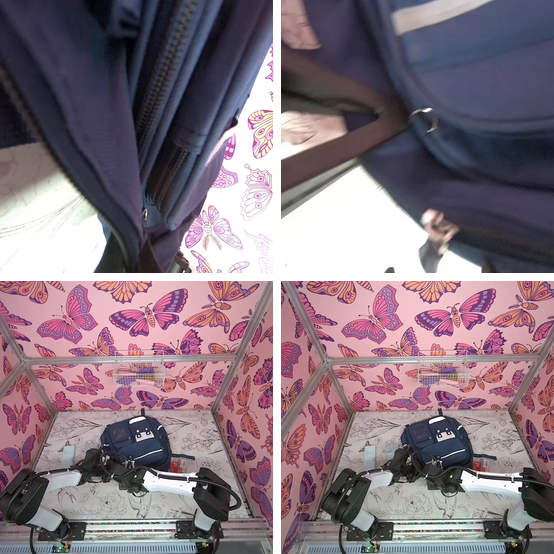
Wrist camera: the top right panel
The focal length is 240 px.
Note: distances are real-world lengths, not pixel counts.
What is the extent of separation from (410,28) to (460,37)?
0.078 feet

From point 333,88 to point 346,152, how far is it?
2.8cm

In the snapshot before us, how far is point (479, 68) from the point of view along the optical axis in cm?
9.8

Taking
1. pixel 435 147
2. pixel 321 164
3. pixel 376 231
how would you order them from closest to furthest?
pixel 321 164, pixel 435 147, pixel 376 231

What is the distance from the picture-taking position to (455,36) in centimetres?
10.0

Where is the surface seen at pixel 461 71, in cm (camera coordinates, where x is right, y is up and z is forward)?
(1.9, 2.5, 10.0)

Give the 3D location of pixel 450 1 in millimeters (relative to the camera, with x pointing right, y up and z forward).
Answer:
(14, 52, 101)

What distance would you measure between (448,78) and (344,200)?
0.419 ft

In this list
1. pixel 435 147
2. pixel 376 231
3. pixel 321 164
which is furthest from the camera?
pixel 376 231

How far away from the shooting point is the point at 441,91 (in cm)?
10.3

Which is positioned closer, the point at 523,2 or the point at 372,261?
the point at 523,2

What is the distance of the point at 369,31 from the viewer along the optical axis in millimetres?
131

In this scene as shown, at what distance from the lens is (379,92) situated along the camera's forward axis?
0.379 ft

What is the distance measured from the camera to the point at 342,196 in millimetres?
187

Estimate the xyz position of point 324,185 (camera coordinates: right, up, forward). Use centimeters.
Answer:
(-3.9, -2.0, 10.7)

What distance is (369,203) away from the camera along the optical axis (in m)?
0.18

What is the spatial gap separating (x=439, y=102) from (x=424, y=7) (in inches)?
1.52

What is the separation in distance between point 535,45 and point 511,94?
0.064 feet

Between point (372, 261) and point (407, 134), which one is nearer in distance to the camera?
point (407, 134)

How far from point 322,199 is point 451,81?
14.2 centimetres

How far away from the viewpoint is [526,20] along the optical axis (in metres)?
0.09

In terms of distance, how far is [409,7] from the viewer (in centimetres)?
10.8

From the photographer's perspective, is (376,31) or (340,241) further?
(340,241)
